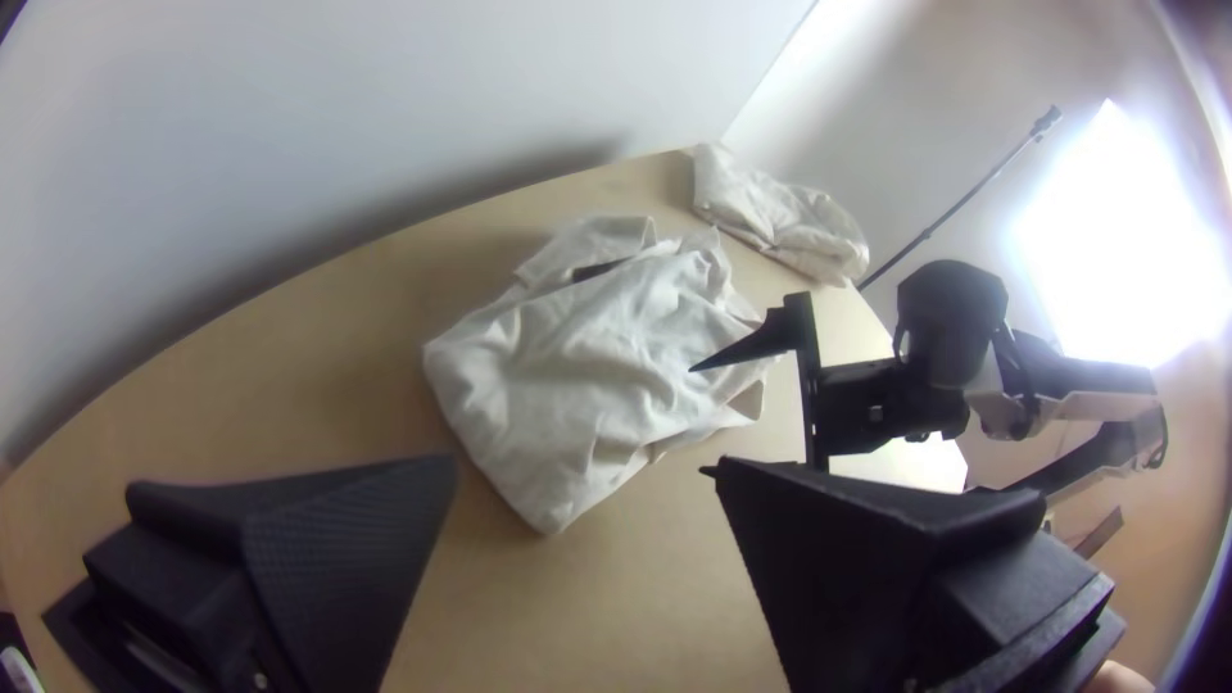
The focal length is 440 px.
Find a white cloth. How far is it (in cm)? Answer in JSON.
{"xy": [571, 393], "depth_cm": 33.1}
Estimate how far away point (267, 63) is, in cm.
23.3
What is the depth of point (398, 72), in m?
0.344
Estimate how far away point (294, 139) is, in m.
0.320
